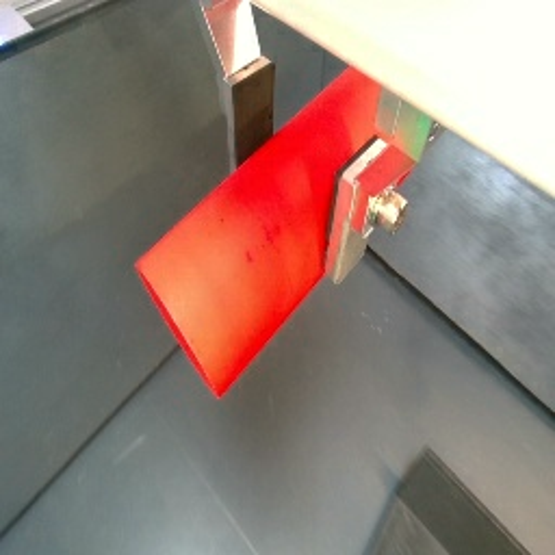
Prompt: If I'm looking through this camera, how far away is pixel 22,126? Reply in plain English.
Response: About 0.239 m from the camera.

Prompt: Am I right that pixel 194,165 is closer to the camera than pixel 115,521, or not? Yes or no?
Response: No

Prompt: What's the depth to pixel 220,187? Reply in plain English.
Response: 0.137 m from the camera.

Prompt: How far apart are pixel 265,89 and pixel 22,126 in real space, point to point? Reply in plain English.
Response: They're about 0.199 m apart.

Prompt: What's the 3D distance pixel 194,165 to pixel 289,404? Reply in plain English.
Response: It comes to 0.188 m.

